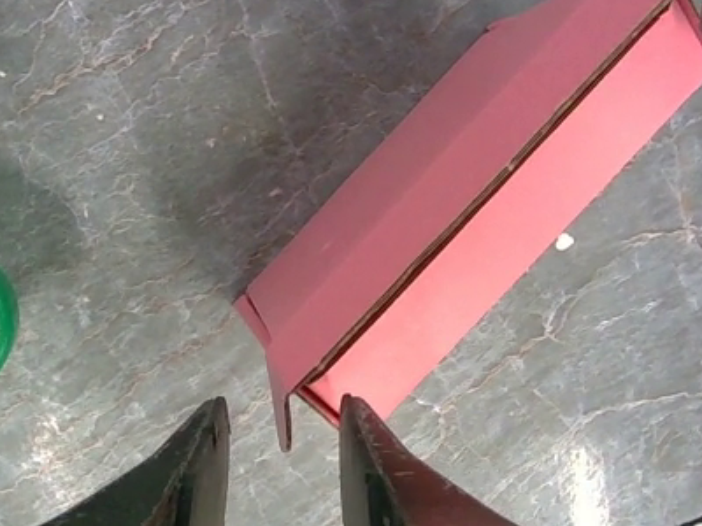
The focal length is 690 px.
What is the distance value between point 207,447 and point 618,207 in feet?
0.678

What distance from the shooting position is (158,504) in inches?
3.29

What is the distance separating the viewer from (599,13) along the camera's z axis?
0.157m

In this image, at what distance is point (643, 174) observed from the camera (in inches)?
10.72

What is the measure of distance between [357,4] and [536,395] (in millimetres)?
161

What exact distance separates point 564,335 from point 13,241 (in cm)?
20.3

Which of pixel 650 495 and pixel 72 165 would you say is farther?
pixel 650 495

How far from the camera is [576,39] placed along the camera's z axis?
157mm

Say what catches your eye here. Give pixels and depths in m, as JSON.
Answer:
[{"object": "grey table", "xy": [71, 81], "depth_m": 0.201}]

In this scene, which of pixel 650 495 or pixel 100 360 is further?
pixel 650 495

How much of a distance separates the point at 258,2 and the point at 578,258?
0.149m

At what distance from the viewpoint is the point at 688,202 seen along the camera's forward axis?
0.281m

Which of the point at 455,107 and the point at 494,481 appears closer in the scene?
the point at 455,107

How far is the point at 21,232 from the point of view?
0.669 feet

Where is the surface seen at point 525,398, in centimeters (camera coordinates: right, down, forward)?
(6.9, 5.4, 27.6)

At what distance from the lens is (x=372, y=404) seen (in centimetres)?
16.3

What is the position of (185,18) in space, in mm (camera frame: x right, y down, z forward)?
(-50, -73, 209)

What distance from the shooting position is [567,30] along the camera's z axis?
162 mm
